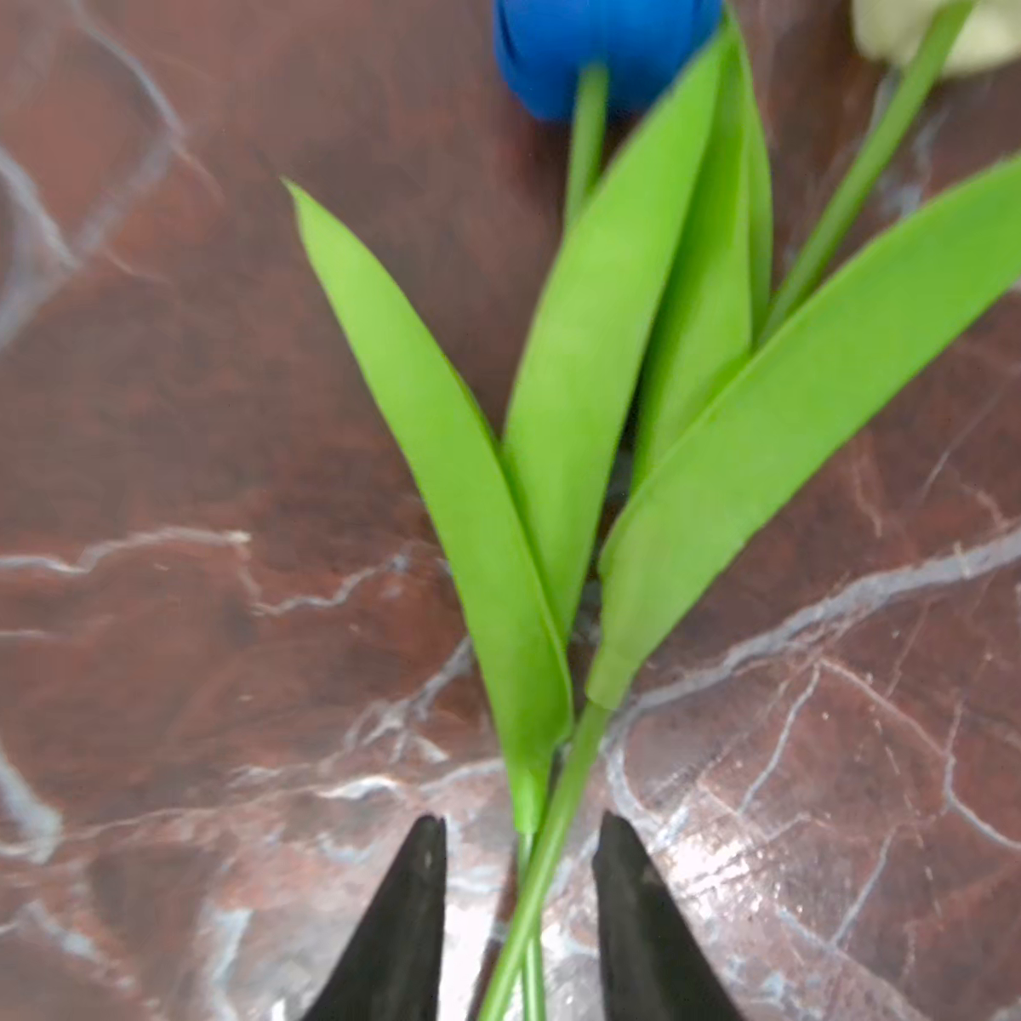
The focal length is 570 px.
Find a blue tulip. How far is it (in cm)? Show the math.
Position in the image: (555, 37)
Edges: (498, 60), (687, 60)
Size in the image = 687 - 498 = 189 px
Physical size ≈ 2.8 cm
Distance = focal length × physical size / size in the image = 570 × 2.8 / 189 = 8.4 cm
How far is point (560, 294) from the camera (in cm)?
8.7
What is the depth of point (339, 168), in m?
0.105
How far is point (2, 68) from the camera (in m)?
0.103
